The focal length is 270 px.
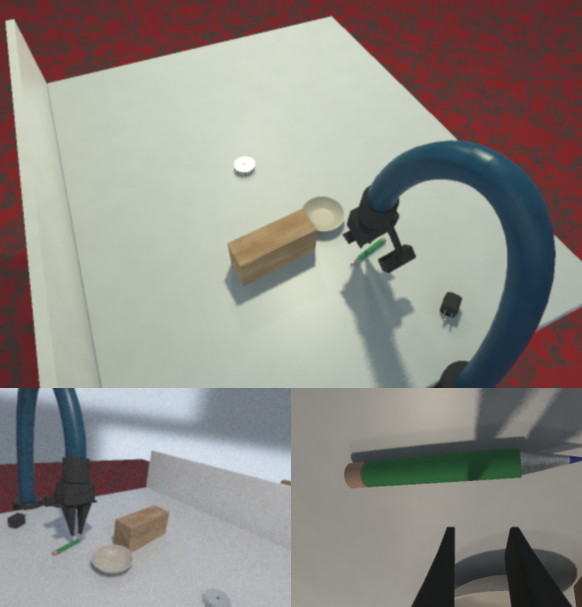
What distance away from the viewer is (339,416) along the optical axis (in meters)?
0.104

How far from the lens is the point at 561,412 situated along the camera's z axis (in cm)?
8.8

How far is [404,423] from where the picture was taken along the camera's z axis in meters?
0.102

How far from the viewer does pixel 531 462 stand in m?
0.096

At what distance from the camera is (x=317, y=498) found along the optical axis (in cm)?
14.7

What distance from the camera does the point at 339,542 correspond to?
0.179m

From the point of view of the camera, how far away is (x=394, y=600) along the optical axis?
0.244 meters

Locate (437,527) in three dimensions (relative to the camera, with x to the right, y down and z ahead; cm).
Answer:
(0.0, 1.7, 14.8)

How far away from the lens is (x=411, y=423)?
10.2 centimetres

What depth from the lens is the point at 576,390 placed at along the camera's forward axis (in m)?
0.080
